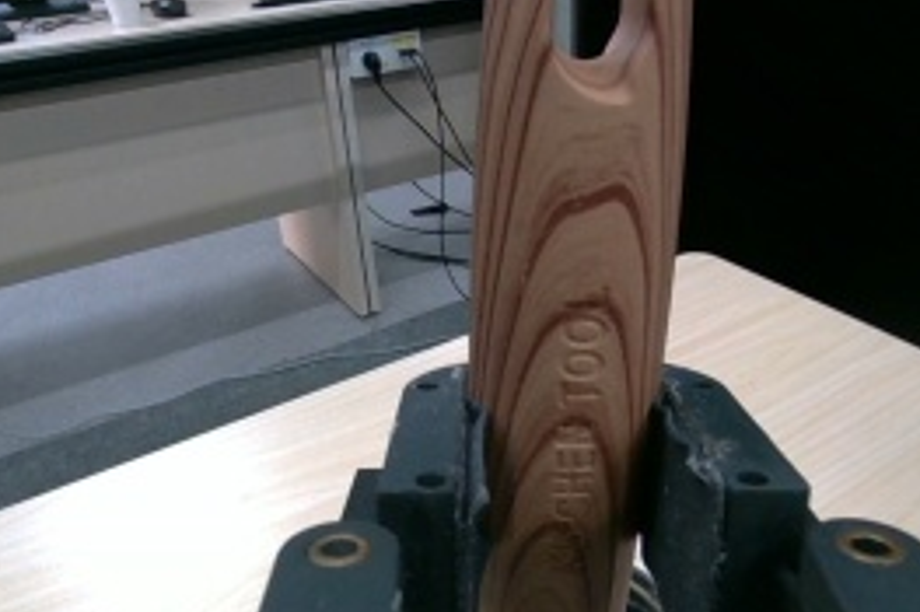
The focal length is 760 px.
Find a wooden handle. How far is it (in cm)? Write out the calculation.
Location: (568, 330)
Edge pixels: (472, 333), (661, 344)
Apparent size = sqrt((661 - 472)^2 + (344 - 333)^2) = 189 px
Actual size: about 2.3 cm
Distance from the camera = focal length * actual size / apparent size = 760 * 2.3 / 189 = 9.2 cm
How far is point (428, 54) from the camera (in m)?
1.78
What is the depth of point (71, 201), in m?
1.51
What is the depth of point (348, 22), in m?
1.16
